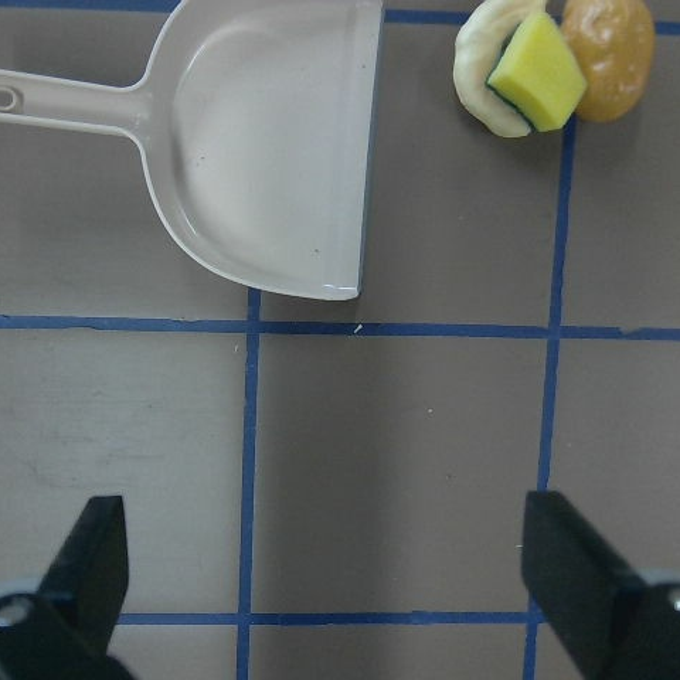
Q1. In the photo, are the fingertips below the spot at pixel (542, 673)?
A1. No.

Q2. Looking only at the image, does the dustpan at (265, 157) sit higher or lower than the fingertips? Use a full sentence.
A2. In the image, the dustpan at (265, 157) appears higher than the fingertips.

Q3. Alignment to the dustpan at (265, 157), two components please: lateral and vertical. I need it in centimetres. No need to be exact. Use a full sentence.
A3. Depth aside, aligning with the dustpan at (265, 157) needs a move of 3 cm left and 10 cm up.

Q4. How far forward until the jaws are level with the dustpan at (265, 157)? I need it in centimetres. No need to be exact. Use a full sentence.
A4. Only counting the approach direction, the dustpan at (265, 157) is forward of the fingertip plane by 37 cm.

